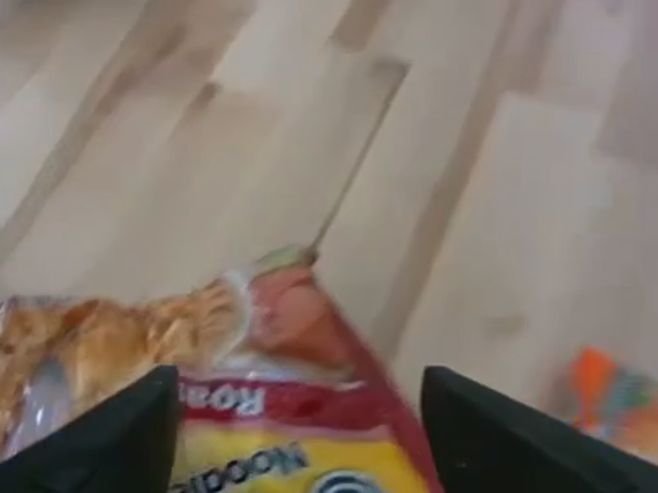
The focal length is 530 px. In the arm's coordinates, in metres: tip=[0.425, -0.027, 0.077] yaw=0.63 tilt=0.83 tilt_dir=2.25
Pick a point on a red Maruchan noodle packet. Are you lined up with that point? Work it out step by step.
Red Maruchan noodle packet: pixel (217, 438)
Spot straight below the gripper: (299, 423)
Error right in the picture: about -0.021 m
Error up in the picture: about -0.003 m
Picture right, in the arm's axes = (cos(yaw), sin(yaw)) = (cos(0.63), sin(0.63)) = (0.808, 0.589)
Picture up, in the arm's axes = (-sin(yaw), cos(yaw)) = (-0.589, 0.808)
Move = error right * picture right + error up * picture up = -0.021 * (0.808, 0.589) + (-0.003) * (-0.589, 0.808) = (-0.015, -0.015) m
New position = tip + move = (0.425, -0.027) + (-0.015, -0.015) = (0.410, -0.042) m
Distance to move = sqrt((-0.015)^2 + (-0.015)^2) = 0.021 m
Lined up (within 0.02 m)? 0.021 >= 0.02, so no
